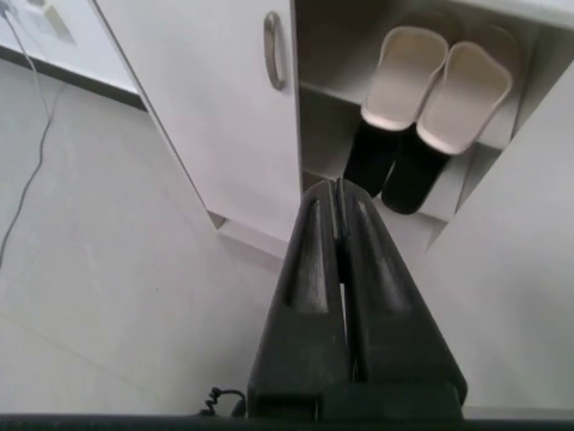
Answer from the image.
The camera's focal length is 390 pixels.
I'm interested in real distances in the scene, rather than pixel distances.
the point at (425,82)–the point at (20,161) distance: 137.7 centimeters.
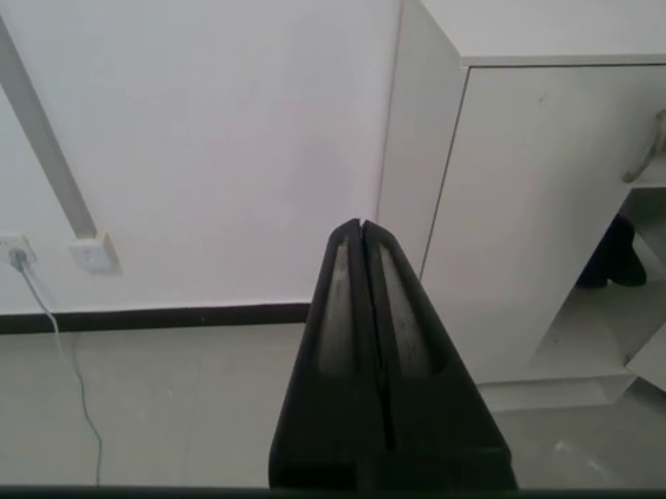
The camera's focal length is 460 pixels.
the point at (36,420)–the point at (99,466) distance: 20.0 centimeters.
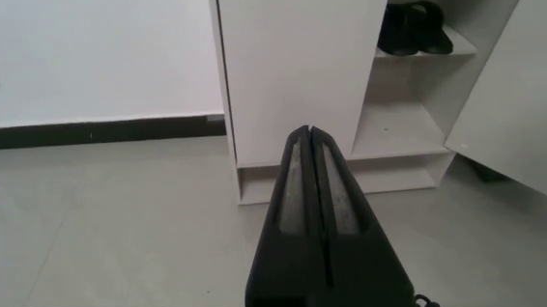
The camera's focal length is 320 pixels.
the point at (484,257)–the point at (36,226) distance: 110.7 centimeters.
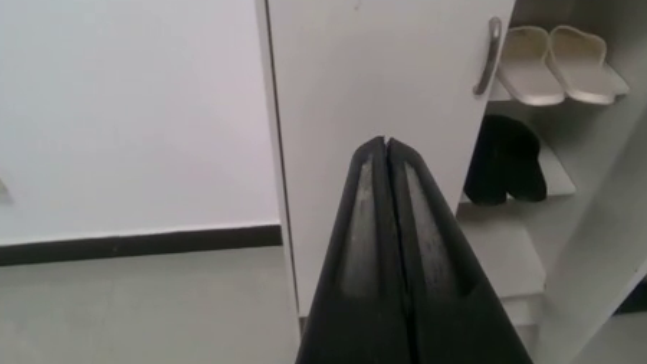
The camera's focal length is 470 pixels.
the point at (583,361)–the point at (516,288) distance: 27.0 centimeters.
